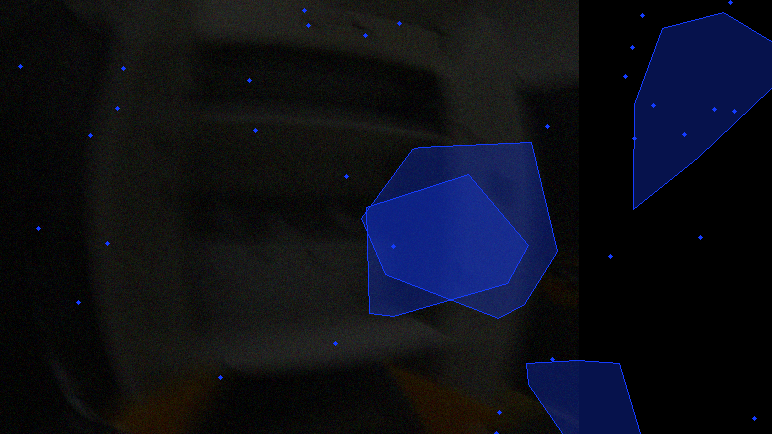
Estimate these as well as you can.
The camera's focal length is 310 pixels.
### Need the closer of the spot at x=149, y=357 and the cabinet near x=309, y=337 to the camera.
The spot at x=149, y=357 is nearer the lens.

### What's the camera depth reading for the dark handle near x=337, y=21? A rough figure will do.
The depth is 46 cm.

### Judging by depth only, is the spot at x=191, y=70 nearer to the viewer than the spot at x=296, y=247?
yes

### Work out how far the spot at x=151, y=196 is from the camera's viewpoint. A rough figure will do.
Roughly 25 cm from the viewpoint.

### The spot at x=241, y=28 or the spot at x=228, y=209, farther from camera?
The spot at x=228, y=209, it's more distant.

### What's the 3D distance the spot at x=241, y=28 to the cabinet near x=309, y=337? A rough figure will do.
It's about 65 cm.

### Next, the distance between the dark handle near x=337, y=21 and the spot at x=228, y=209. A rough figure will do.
approx 51 cm

